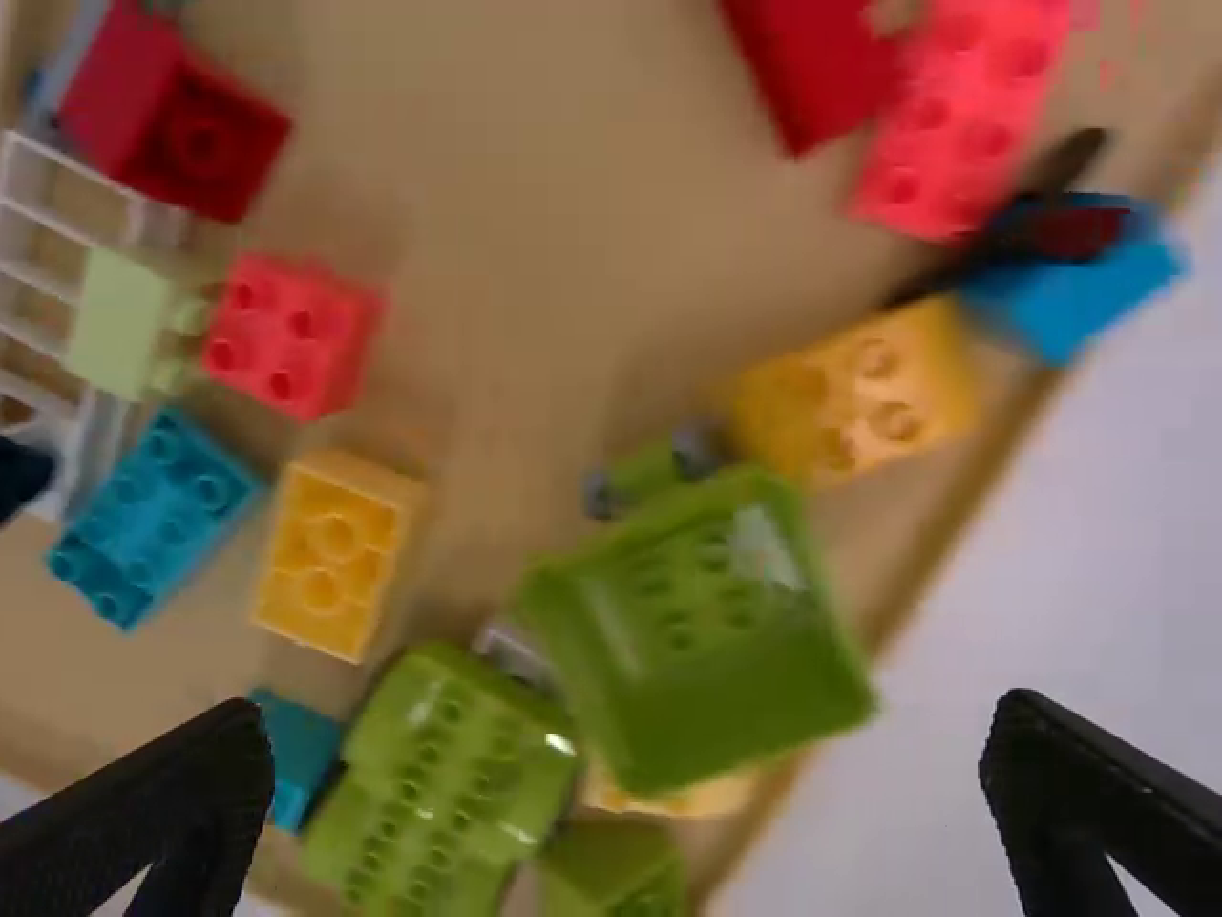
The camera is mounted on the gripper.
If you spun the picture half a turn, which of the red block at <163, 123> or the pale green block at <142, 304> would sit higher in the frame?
The pale green block.
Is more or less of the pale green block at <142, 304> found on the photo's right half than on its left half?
Less.
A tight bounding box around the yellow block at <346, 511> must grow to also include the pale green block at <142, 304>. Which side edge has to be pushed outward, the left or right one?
Left.
